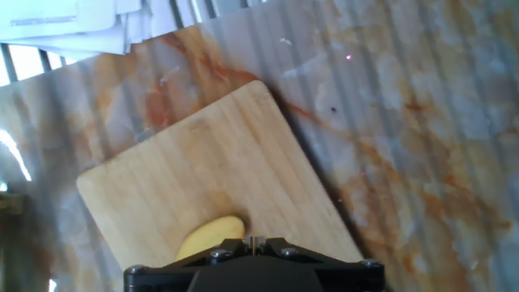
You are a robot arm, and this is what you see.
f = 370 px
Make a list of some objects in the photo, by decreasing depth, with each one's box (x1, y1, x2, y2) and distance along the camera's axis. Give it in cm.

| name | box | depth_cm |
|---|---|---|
| white paper sheet | [149, 0, 178, 36] | 42.5 |
| white paper sheet | [127, 11, 144, 44] | 42.2 |
| white paper sheet | [2, 15, 125, 54] | 41.9 |
| white paper sheet | [0, 0, 116, 40] | 41.4 |
| wooden cutting board | [78, 81, 361, 268] | 40.5 |
| yellow potato | [176, 216, 245, 260] | 38.7 |

